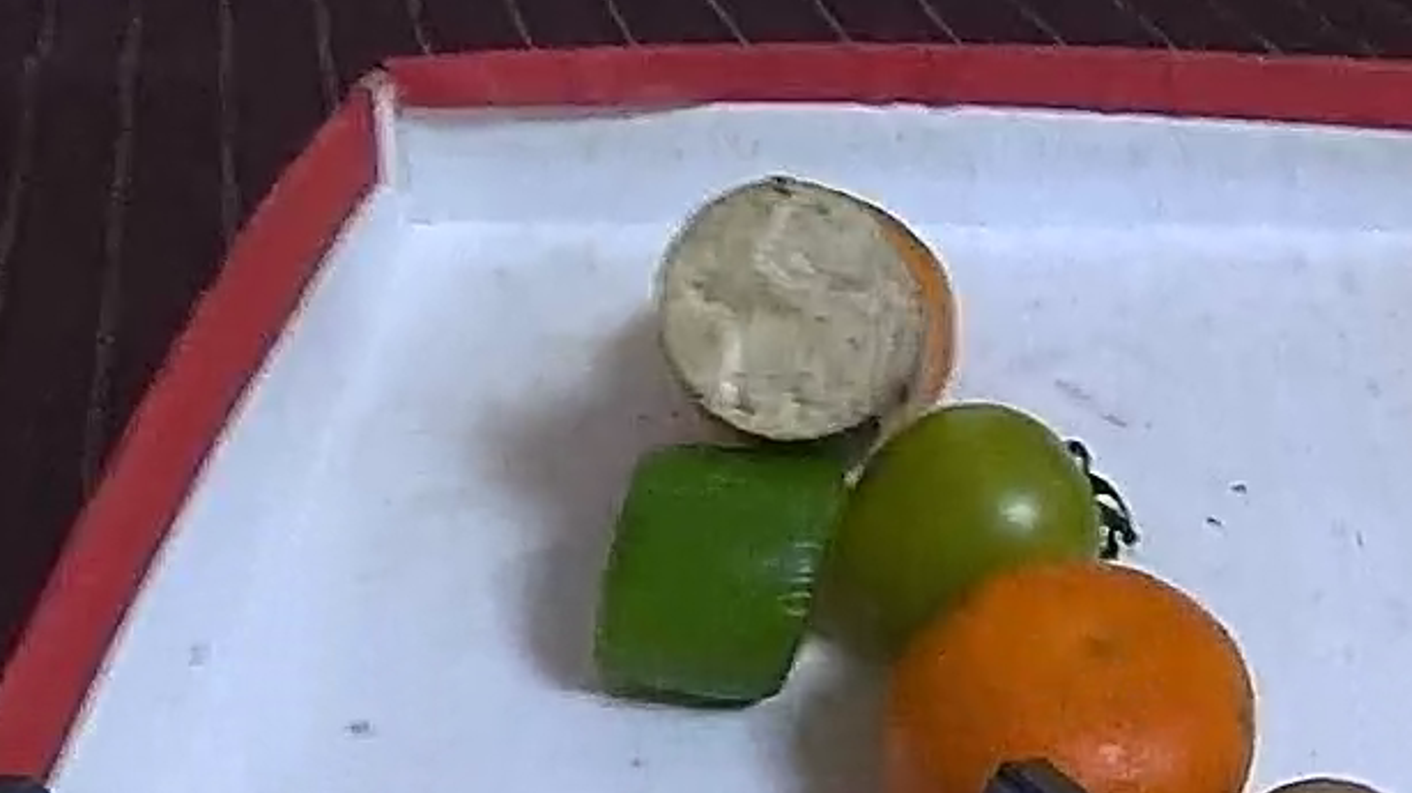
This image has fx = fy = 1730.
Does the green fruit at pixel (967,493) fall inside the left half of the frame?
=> No
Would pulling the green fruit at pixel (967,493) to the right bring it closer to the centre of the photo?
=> No
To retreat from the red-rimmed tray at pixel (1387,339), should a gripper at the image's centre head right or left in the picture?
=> Left
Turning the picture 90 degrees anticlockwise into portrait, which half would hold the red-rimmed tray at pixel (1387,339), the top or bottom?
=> Top
